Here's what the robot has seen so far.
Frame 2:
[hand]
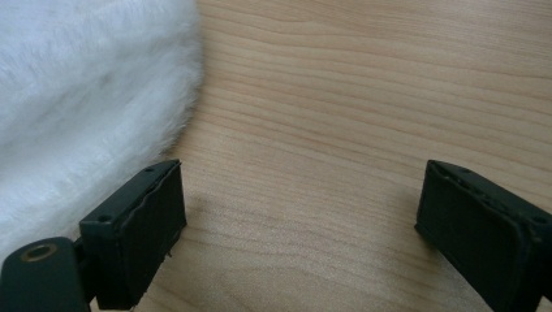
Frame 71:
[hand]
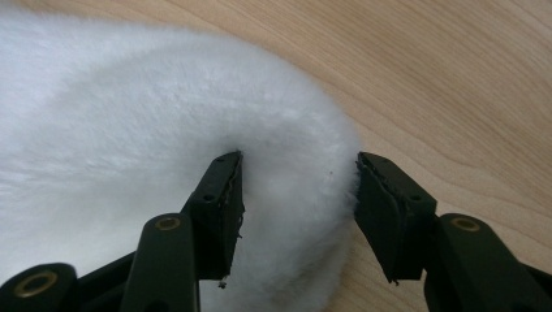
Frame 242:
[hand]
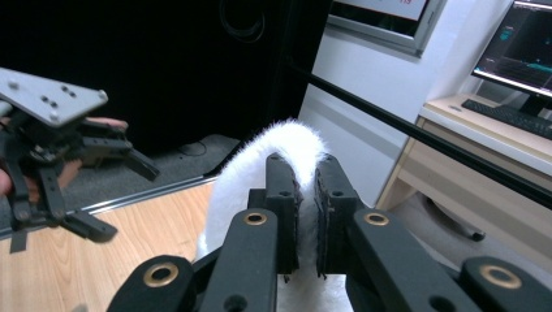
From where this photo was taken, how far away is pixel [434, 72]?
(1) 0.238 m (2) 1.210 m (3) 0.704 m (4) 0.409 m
2
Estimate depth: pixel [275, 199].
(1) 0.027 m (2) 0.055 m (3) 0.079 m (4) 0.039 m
3
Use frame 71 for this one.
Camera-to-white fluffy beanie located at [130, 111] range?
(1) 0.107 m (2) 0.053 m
1
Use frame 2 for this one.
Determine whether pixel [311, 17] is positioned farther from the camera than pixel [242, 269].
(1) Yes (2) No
1
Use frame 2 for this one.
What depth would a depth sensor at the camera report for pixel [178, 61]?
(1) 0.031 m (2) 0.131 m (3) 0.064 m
2
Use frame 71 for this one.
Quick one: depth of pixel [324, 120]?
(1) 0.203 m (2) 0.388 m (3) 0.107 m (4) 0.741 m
3
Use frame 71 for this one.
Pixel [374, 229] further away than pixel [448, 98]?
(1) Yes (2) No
2
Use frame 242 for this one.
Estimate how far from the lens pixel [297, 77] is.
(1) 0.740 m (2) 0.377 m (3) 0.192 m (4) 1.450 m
4
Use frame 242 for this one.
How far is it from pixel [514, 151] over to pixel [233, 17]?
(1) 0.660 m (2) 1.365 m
2
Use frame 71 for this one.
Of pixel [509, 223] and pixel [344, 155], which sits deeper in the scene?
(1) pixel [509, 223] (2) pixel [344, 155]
1
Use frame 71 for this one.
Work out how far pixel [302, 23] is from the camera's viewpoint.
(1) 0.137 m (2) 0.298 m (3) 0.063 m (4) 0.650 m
1
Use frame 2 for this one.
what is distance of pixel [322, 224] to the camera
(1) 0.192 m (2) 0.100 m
2
